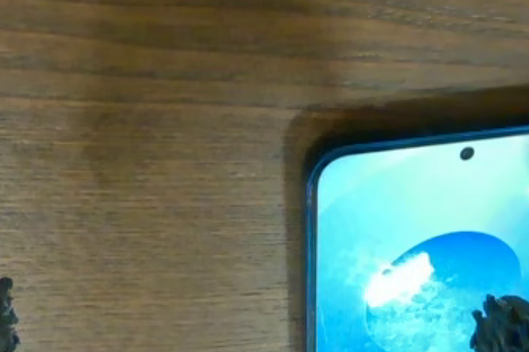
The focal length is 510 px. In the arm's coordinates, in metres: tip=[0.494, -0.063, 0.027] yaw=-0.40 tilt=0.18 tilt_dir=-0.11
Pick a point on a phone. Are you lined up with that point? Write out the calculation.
Phone: at (448, 215)
Where the gripper would land: (229, 221)
Offset right in the picture ≈ 0.053 m
Offset up in the picture ≈ 0.002 m
Picture right, in the arm's axes = (cos(yaw), sin(yaw)) = (cos(-0.40), sin(-0.40)) = (0.921, -0.389)
Picture up, in the arm's axes = (-sin(yaw), cos(yaw)) = (0.389, 0.921)
Move = offset right × picture right + offset up × picture up = 0.053 × (0.921, -0.389) + 0.002 × (0.389, 0.921) = (0.050, -0.019) m
New position = tip + move = (0.494, -0.063) + (0.050, -0.019) = (0.544, -0.082) m
Distance to move = √(0.050² + (-0.019)²) = 0.053 m
Lined up (within 0.02 m)? 0.053 ≥ 0.02, so no
